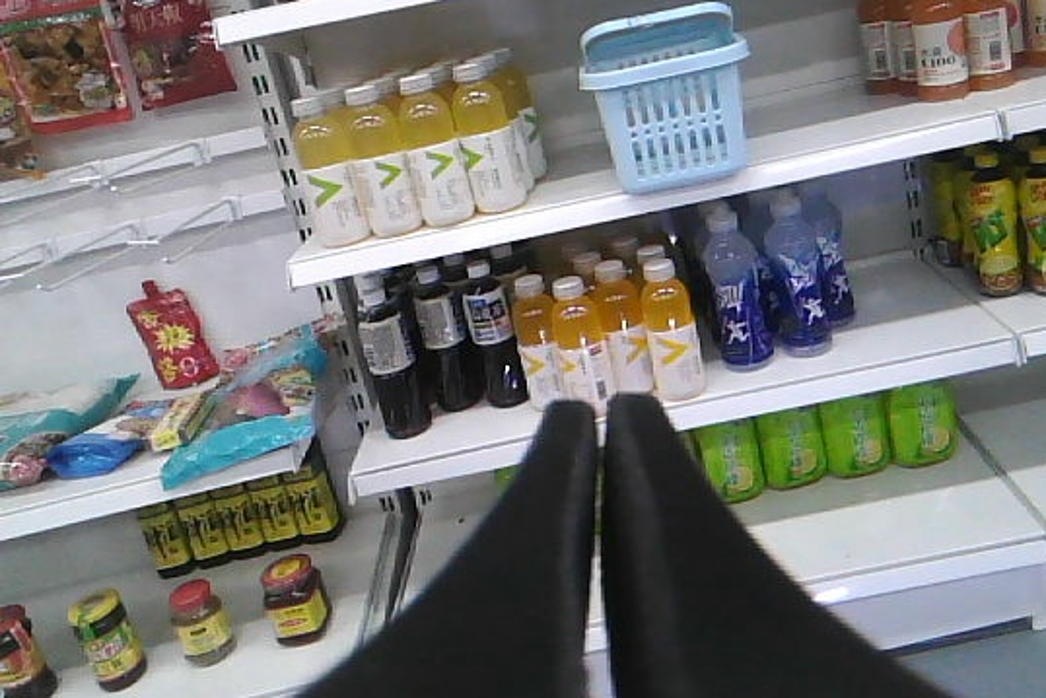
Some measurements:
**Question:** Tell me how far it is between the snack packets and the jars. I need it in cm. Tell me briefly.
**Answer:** That's roughly 83 cm.

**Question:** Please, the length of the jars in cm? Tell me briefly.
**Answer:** Around 12 cm, longest side.

